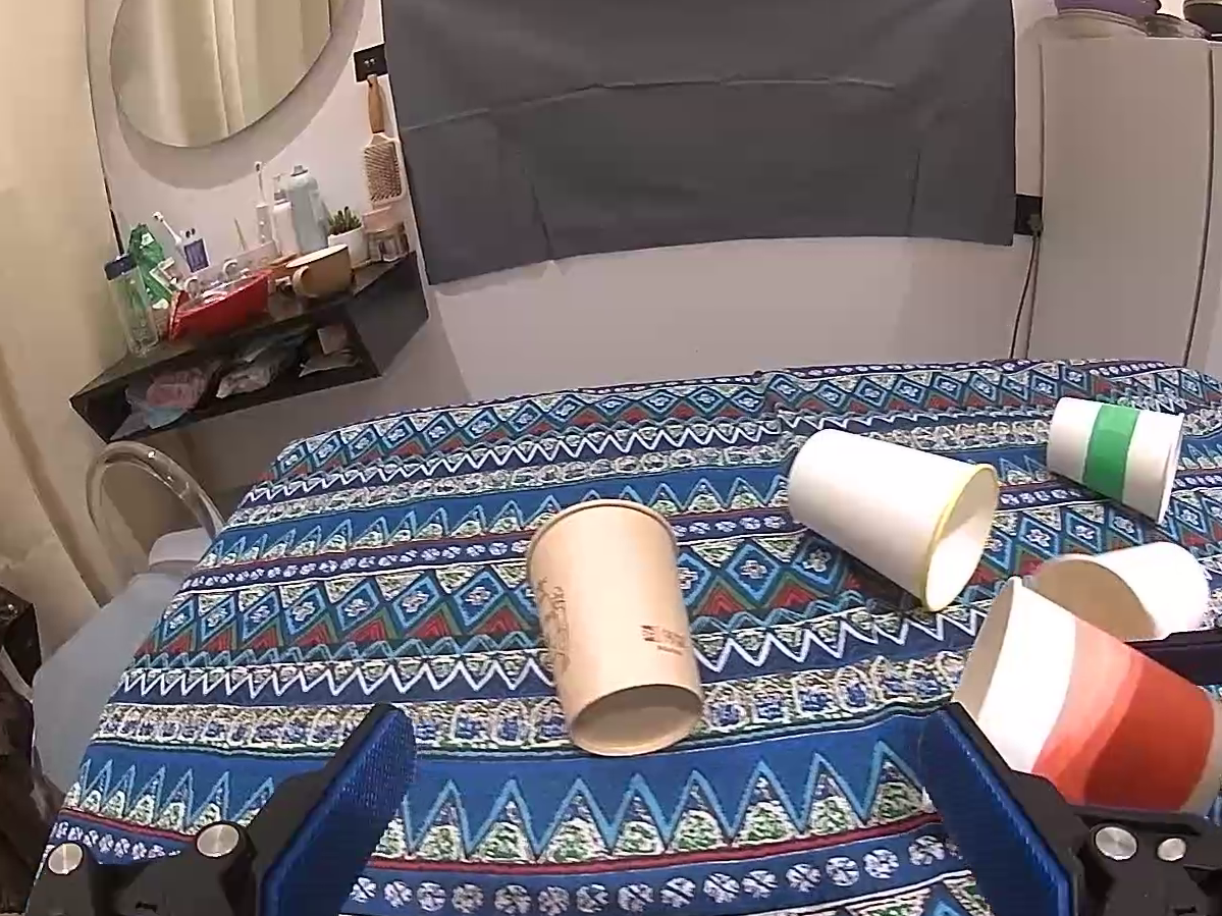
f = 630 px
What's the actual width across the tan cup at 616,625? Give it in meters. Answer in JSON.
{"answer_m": 0.057}
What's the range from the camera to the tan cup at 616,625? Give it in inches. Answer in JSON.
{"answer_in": 8.8}
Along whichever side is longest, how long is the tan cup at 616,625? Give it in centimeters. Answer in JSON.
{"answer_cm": 10.4}
